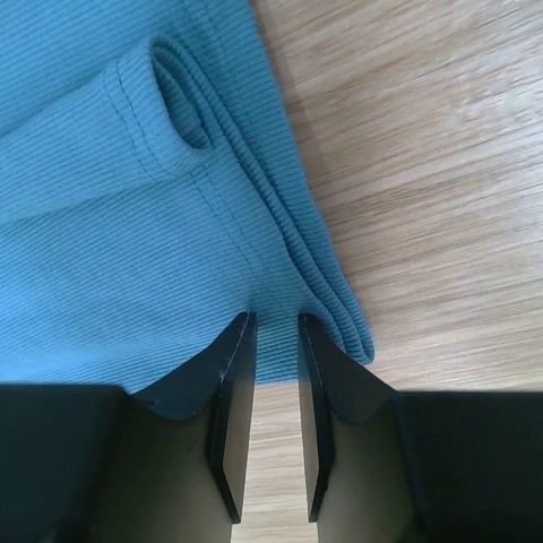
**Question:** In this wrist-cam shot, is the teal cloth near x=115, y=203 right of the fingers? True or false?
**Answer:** False

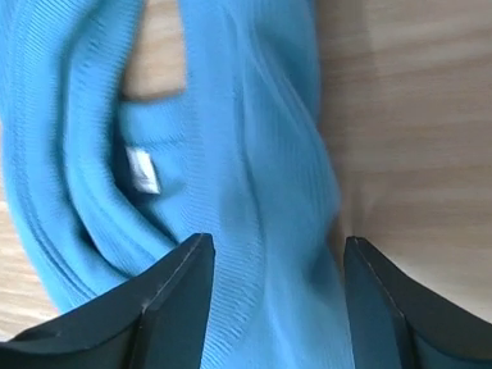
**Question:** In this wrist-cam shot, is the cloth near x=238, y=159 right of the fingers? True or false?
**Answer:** False

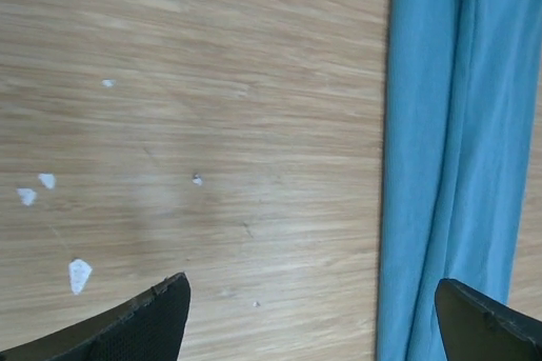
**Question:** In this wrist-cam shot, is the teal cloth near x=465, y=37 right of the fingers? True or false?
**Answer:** True

